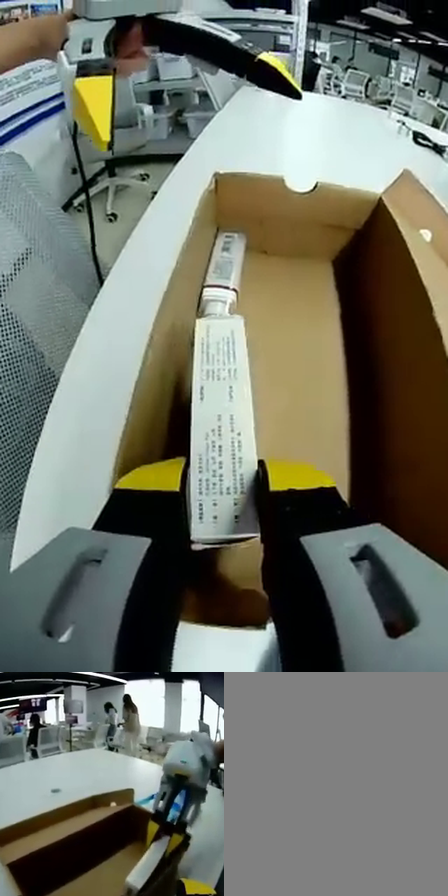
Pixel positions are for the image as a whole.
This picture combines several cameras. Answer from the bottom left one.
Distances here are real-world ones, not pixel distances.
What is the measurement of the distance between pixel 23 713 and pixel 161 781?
10.739 ft

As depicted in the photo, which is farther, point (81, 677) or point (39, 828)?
point (81, 677)

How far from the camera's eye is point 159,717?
4.49 m

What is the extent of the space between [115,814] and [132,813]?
5.5 cm

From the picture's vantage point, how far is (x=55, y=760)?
1023 mm

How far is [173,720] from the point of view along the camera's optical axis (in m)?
4.24

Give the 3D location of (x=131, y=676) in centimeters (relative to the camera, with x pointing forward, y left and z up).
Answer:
(443.7, -77.9, 355.3)

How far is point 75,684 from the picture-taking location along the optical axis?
5027 mm

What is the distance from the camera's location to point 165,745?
4307 millimetres

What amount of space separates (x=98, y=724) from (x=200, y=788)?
3.97 metres

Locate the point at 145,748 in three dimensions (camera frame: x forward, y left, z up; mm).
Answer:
(4547, -994, 1030)

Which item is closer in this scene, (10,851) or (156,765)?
(10,851)

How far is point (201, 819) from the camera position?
0.48 meters

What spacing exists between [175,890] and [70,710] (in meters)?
3.72

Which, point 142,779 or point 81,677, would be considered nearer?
point 142,779

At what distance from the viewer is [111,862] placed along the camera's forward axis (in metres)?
0.31

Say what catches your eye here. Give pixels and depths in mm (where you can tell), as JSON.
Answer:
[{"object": "box lid", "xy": [63, 821]}, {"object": "tube", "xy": [146, 869], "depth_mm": 226}]

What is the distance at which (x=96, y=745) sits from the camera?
3.47 meters
